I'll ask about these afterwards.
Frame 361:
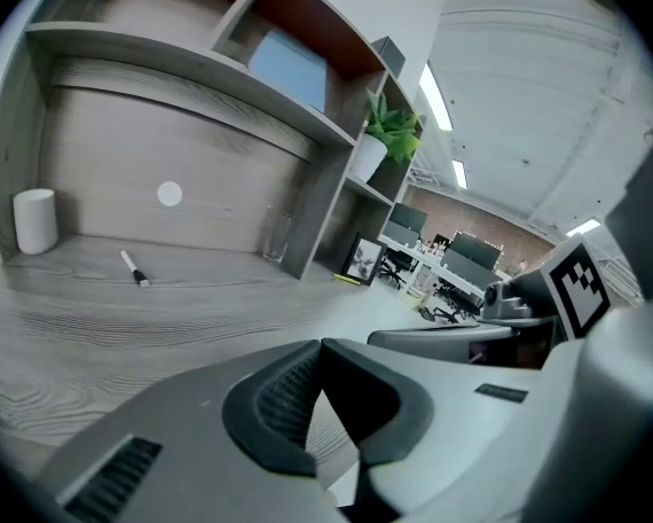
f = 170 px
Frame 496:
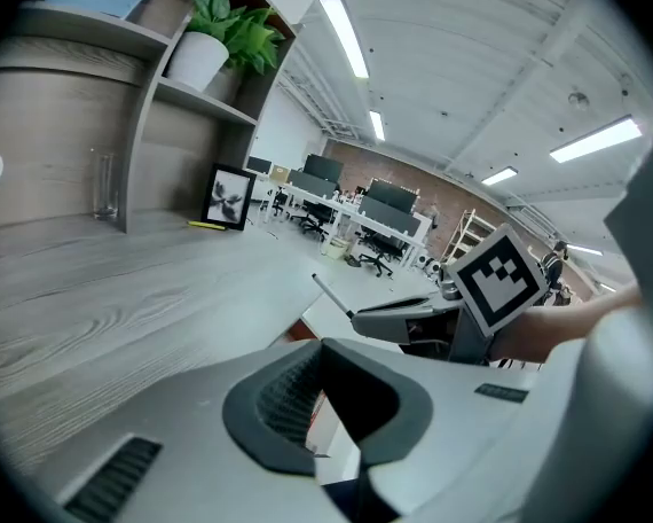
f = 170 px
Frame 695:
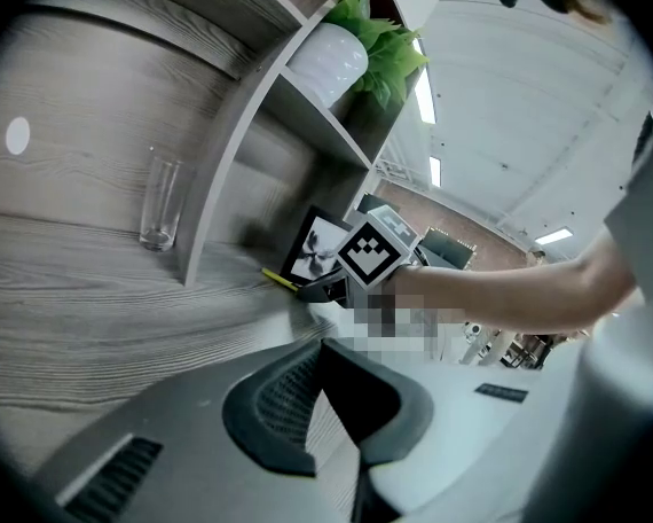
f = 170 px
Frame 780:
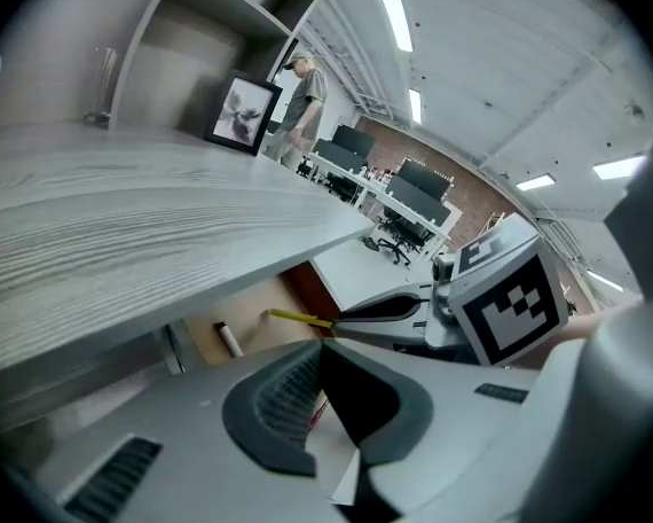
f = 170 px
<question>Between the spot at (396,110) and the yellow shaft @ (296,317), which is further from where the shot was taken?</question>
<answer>The spot at (396,110).</answer>
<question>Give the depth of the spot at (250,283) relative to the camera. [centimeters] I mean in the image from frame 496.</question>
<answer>25.5 cm.</answer>
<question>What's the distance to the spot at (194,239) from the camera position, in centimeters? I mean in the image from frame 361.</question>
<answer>32.6 cm.</answer>
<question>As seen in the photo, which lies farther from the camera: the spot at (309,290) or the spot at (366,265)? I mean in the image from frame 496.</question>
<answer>The spot at (366,265).</answer>
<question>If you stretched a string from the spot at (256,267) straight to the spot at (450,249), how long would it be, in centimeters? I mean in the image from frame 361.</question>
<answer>236.7 cm.</answer>
